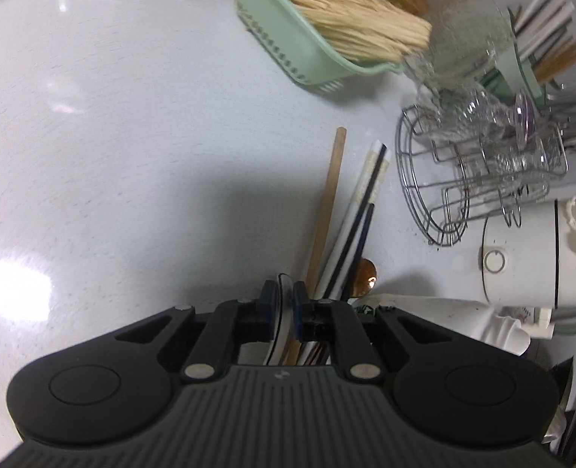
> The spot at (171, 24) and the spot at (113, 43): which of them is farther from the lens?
the spot at (171, 24)
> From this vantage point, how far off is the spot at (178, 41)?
approx. 15.0 centimetres
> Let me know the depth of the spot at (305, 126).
approx. 19.9 centimetres
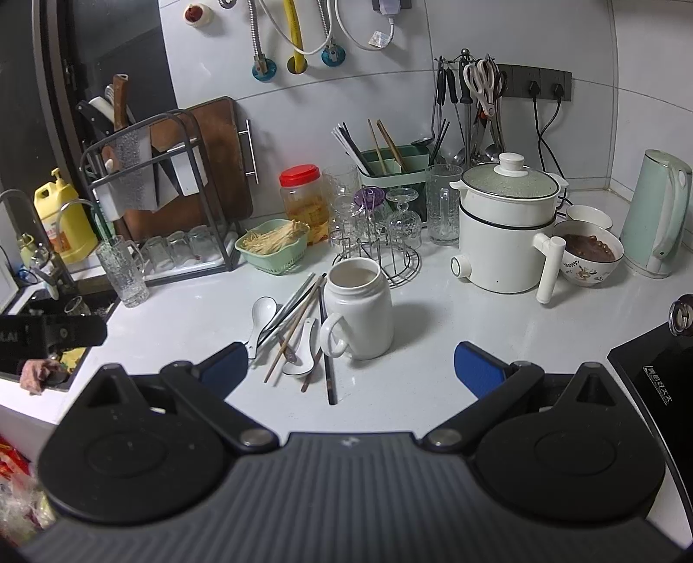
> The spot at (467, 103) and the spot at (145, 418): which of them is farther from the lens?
the spot at (467, 103)
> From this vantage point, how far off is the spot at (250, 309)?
approx. 56.9 centimetres
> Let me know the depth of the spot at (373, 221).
approx. 59.7 centimetres
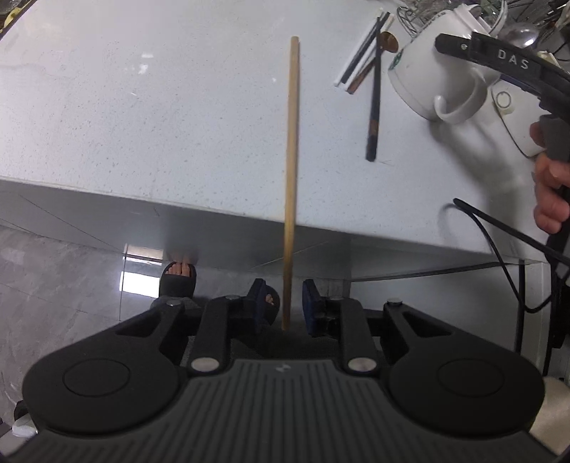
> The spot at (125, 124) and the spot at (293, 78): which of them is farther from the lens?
the spot at (293, 78)
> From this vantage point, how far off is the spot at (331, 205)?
approx. 18.4 centimetres
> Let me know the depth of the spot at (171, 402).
approx. 4.4 centimetres
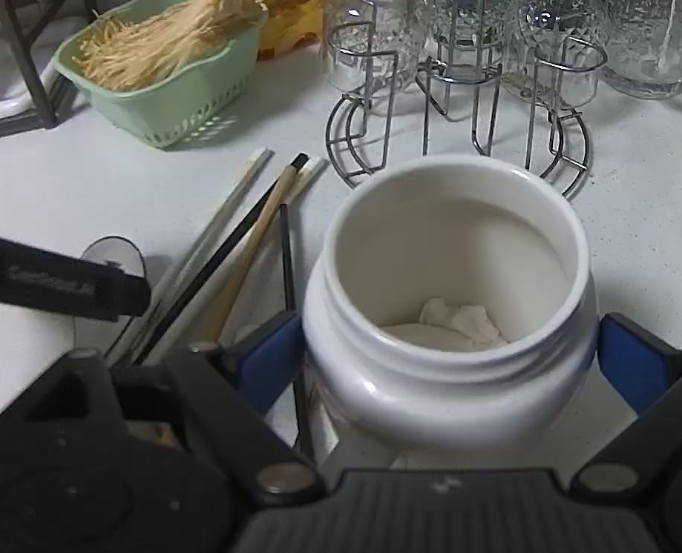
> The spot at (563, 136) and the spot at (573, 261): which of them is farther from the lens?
the spot at (563, 136)
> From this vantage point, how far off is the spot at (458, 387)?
approx. 11.2 centimetres
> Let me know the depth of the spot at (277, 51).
approx. 41.7 centimetres
